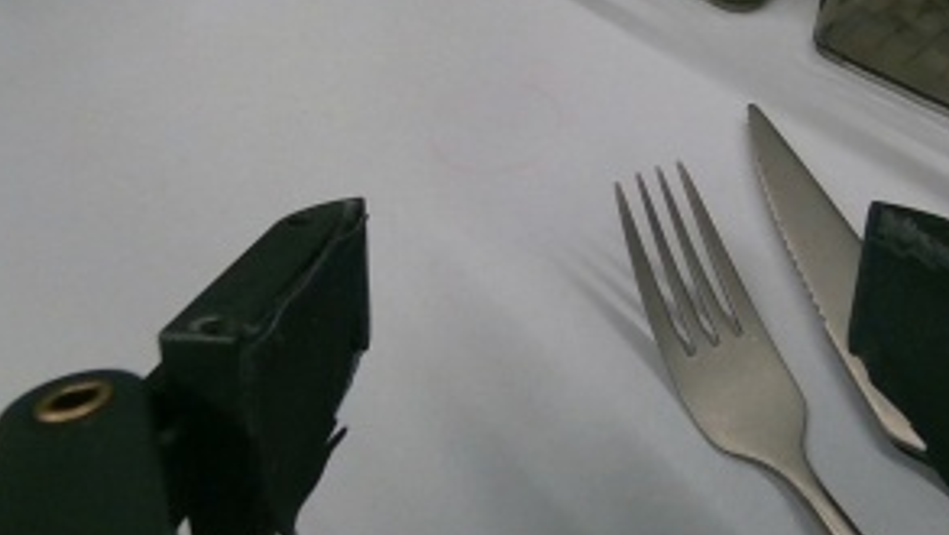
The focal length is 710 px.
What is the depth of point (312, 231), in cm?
8.2
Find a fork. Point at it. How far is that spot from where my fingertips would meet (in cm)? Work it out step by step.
Where the fingertips would meet: pixel (595, 229), depth ≈ 11.2 cm
Fork: pixel (733, 380), depth ≈ 14.3 cm
Ahead = object depth − fingertip depth = 14.3 − 11.2 = 3.1 cm
Right of the fingertips ≈ 3.1 cm
Down from the fingertips ≈ 3.3 cm
Distance = √(ahead² + right² + down²) = √(3.1² + 3.1² + 3.3²) = 5.5 cm
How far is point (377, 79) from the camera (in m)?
0.224
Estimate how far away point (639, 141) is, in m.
0.194
